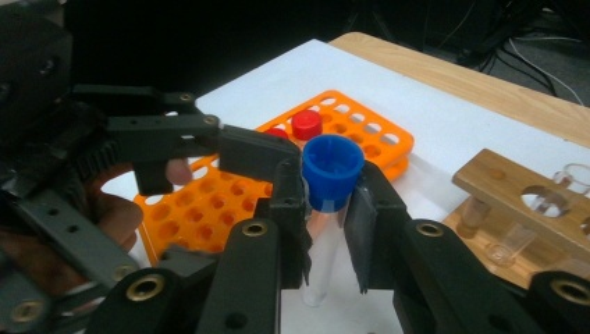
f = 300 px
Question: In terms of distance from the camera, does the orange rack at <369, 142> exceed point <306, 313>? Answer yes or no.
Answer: Yes.

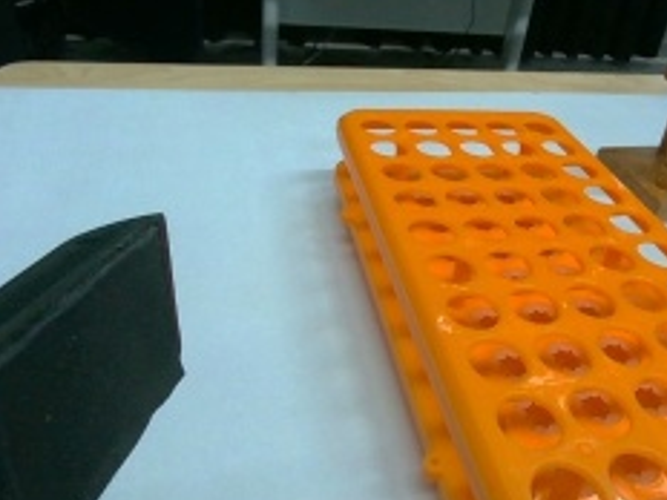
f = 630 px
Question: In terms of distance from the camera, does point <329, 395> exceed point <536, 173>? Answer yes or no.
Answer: No.

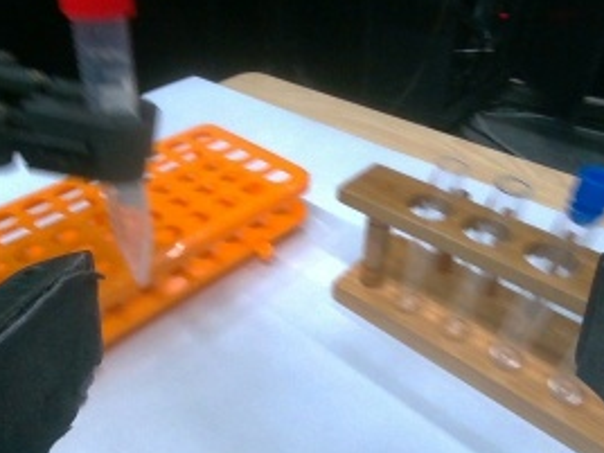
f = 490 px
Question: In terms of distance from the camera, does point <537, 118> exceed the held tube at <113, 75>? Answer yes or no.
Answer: Yes.

